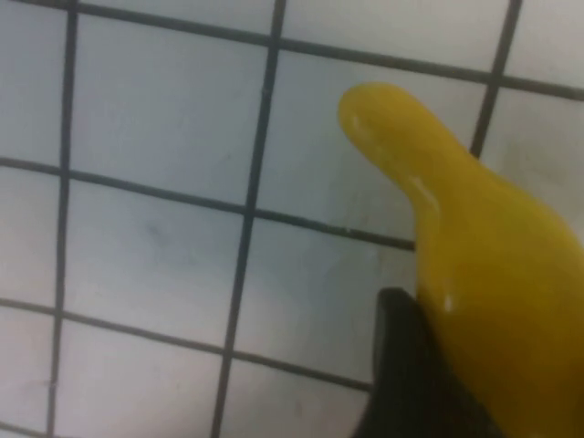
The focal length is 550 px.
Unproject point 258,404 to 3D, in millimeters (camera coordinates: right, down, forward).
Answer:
(-9, 49, 156)

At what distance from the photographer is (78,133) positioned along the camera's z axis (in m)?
0.14

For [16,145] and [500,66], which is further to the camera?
[16,145]

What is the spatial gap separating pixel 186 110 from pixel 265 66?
0.073 feet

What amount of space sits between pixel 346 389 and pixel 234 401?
3.2 centimetres

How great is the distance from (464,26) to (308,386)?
0.321 feet

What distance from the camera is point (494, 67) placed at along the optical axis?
12.4 centimetres

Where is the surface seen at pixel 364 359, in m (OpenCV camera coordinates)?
(0.020, 0.034, 0.146)

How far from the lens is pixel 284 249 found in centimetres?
14.3

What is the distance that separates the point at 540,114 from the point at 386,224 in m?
0.04

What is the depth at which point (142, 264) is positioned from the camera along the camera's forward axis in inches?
5.85

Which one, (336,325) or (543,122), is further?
(336,325)

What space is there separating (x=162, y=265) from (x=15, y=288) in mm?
46

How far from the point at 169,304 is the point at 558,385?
9.8cm

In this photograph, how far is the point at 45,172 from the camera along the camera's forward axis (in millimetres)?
147

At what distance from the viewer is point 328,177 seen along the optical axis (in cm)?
13.6

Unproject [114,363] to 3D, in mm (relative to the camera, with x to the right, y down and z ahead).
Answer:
(-50, 38, 160)

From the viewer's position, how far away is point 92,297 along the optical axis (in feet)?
0.51

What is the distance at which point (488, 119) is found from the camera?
0.13 m

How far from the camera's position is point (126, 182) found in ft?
0.47
